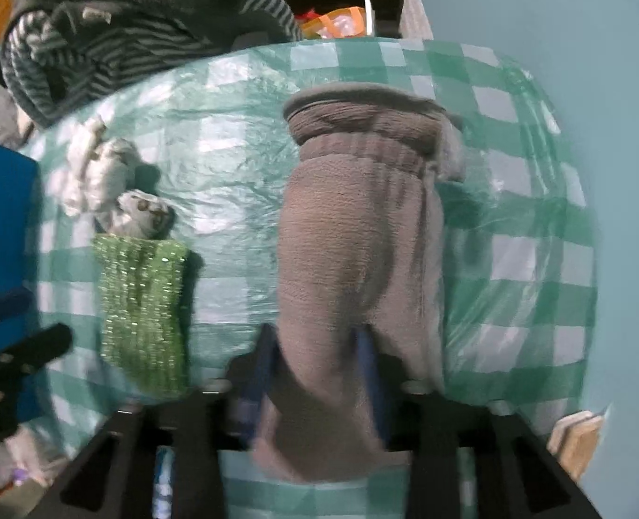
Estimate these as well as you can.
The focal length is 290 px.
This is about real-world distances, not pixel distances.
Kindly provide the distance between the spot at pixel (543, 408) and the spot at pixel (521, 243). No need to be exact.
Straight-line distance, the spot at pixel (543, 408) to the spot at pixel (521, 243): 122 millimeters.
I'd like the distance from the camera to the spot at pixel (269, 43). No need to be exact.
In camera coordinates, the spot at pixel (269, 43) has a depth of 275 millimeters.
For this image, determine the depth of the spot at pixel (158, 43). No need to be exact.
The image puts the spot at pixel (158, 43) at a depth of 297 millimeters.
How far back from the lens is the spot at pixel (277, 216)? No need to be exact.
The camera sees the spot at pixel (277, 216) at a depth of 174 millimeters.
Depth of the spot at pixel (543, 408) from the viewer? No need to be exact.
The camera is separated from the spot at pixel (543, 408) by 142 millimeters.
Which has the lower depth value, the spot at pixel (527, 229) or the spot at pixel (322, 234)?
Comparing the spot at pixel (527, 229) and the spot at pixel (322, 234), the smaller distance from the camera belongs to the spot at pixel (322, 234).
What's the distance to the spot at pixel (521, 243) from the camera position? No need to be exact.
The camera depth at the spot at pixel (521, 243) is 156 millimeters.
